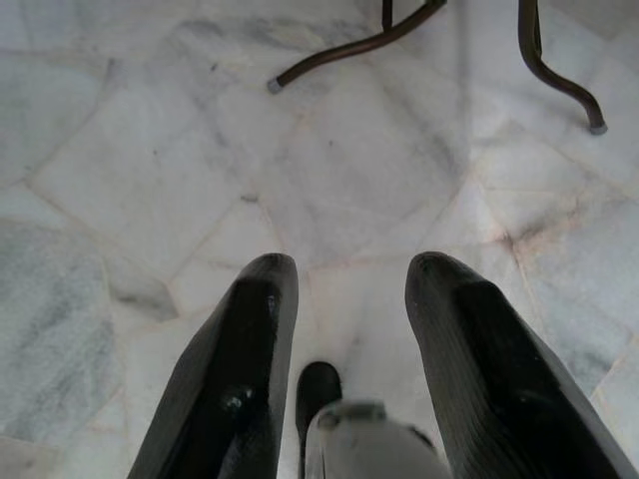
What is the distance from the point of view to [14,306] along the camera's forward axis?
26.00 inches

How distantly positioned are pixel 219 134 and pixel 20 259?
40.2 centimetres

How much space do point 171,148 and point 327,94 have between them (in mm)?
315

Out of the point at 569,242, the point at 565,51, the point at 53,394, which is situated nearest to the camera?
the point at 53,394

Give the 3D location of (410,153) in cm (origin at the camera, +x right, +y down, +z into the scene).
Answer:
(16.4, -16.3, 75.9)

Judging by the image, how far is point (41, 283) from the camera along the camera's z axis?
67.2 cm

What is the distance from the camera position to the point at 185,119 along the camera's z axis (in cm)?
76.2

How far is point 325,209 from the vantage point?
721 millimetres

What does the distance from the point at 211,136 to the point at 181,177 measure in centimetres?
9.6

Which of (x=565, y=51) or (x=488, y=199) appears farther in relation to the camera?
(x=565, y=51)

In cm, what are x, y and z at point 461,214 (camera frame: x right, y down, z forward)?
(25.1, -4.6, 73.3)

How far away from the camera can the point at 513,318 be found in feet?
0.217

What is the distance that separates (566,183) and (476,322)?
2.730 feet

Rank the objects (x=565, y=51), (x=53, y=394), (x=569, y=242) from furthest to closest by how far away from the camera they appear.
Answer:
(x=565, y=51)
(x=569, y=242)
(x=53, y=394)

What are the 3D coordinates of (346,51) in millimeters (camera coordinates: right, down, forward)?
(40, -320, 683)

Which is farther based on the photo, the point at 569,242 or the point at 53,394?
the point at 569,242

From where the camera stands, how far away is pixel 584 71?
84.7 centimetres

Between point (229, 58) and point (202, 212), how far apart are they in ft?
1.079

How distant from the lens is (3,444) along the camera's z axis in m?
0.613

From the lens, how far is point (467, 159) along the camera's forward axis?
2.503 ft

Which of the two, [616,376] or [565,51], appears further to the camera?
[565,51]

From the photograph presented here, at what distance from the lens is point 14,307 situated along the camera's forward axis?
661 mm

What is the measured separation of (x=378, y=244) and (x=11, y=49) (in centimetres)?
84.8
